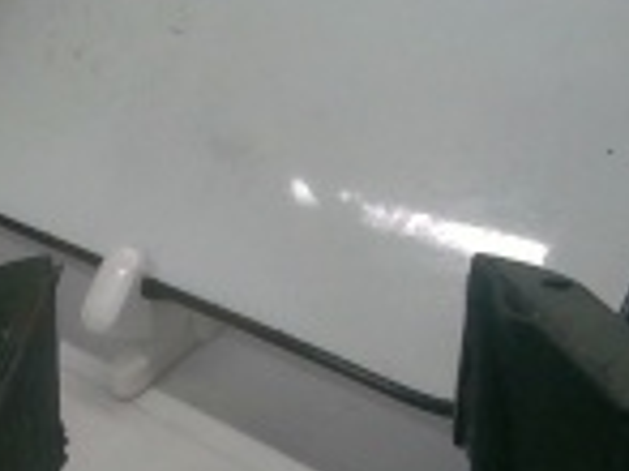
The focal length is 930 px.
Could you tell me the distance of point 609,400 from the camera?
0.079 meters

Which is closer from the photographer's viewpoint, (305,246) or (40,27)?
(305,246)

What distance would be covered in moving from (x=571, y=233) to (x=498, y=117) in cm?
2.9

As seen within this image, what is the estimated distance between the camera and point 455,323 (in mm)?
191

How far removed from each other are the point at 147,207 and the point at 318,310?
58 millimetres

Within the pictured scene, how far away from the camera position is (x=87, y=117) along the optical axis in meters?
0.254

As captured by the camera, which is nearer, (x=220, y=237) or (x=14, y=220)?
(x=220, y=237)

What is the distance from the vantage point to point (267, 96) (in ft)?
0.743

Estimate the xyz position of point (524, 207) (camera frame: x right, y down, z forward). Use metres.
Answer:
(0.040, -0.005, 0.191)

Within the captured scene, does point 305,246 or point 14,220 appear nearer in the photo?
point 305,246

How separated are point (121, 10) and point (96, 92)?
2.4 cm

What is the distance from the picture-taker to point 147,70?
247 millimetres

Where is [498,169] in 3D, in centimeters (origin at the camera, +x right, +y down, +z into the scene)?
(3.6, -1.3, 19.5)

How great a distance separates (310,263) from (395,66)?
0.155ft

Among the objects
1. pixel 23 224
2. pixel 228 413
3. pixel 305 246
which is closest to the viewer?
pixel 305 246

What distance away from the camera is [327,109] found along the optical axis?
21.8 cm

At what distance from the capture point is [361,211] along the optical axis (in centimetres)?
20.7

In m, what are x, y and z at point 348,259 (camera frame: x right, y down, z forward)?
(0.007, 0.005, 0.206)

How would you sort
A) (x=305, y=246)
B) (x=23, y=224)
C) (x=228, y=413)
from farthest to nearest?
(x=23, y=224) > (x=228, y=413) > (x=305, y=246)

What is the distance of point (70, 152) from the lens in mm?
254

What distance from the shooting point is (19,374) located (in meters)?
0.079

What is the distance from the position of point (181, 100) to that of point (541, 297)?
0.159 metres

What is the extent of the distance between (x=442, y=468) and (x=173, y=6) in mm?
136
